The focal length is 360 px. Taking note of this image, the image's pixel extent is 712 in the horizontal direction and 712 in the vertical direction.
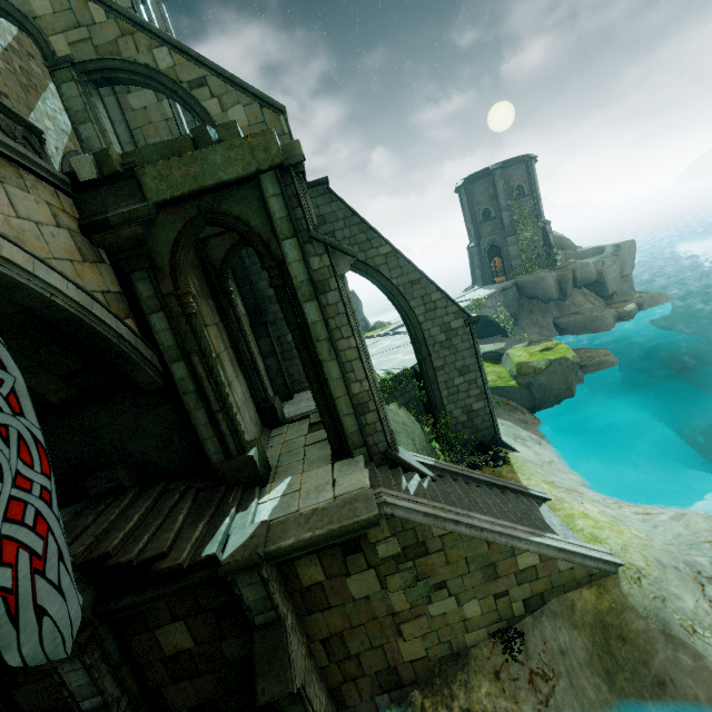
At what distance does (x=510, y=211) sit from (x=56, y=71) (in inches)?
1191

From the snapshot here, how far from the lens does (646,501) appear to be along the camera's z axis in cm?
1150

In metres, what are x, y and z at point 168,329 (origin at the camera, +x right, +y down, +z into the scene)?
(-4.31, -0.60, 8.19)

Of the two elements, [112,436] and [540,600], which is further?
[112,436]

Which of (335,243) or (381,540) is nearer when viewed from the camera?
(381,540)

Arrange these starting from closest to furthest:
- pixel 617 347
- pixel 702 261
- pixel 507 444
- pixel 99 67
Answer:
1. pixel 99 67
2. pixel 507 444
3. pixel 617 347
4. pixel 702 261

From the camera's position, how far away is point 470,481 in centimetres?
1019

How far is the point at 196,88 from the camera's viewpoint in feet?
35.5

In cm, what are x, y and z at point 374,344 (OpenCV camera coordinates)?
(119, -76, 2308)

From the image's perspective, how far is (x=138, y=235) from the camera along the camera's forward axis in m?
7.53

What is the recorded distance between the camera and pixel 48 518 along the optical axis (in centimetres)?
485

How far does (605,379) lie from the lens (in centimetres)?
2122

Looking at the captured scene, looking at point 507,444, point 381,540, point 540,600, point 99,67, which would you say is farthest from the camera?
point 507,444

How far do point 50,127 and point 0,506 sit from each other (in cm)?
1819

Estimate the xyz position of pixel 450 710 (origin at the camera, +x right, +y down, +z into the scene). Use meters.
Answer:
(2.01, 7.56, 7.59)

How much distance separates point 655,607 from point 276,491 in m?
8.47

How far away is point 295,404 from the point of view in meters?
15.5

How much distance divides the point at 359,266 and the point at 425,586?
9399mm

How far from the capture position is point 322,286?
8383 millimetres

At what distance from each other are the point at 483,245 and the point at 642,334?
1482 cm

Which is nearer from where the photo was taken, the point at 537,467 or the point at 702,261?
the point at 537,467

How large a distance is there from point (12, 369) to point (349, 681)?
8841mm

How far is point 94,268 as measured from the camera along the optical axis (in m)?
7.56
